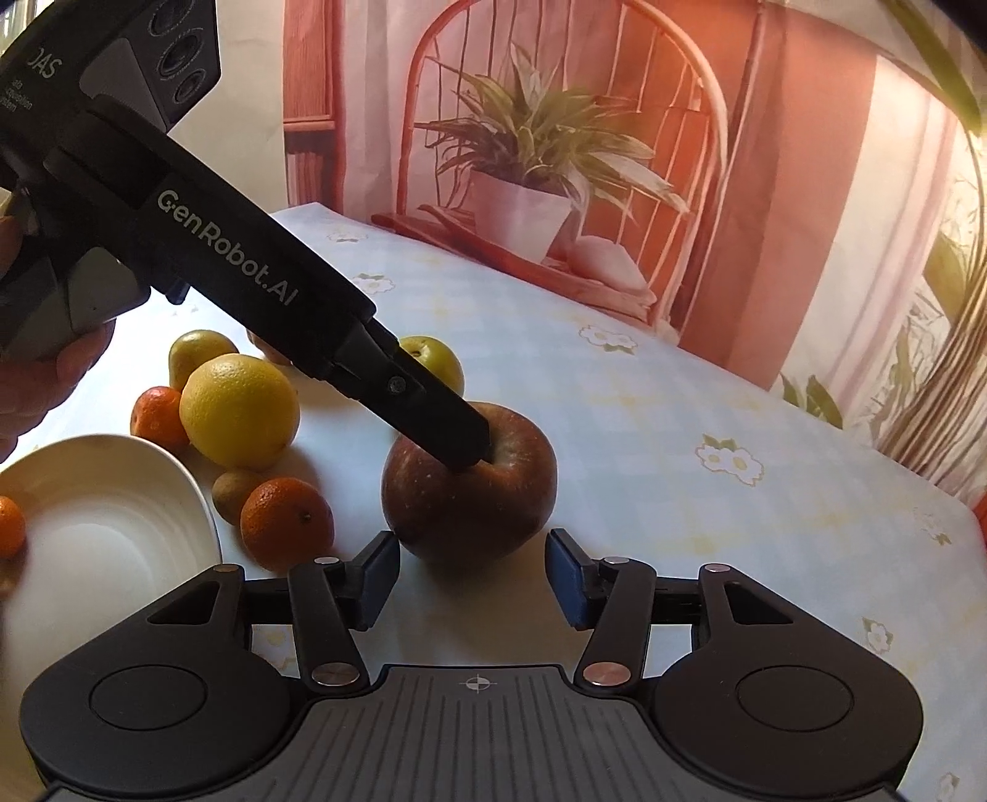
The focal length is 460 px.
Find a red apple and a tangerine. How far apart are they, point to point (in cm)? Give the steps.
Red apple: pixel (470, 516), depth ≈ 14.4 cm
Tangerine: pixel (285, 519), depth ≈ 15.8 cm
Gap in the image plane ≈ 6.8 cm
Depth gap = 15.8 - 14.4 = 1.4 cm
Straight-line distance = √(gap in the image plane² + depth gap²) = √(6.8² + 1.4²) = 6.9 cm
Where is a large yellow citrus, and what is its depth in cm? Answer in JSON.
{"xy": [241, 413], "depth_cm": 18.2}
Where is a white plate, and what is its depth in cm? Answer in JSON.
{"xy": [121, 524], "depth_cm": 16.9}
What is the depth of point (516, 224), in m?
0.483
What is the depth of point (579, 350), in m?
0.318
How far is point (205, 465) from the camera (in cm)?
20.3
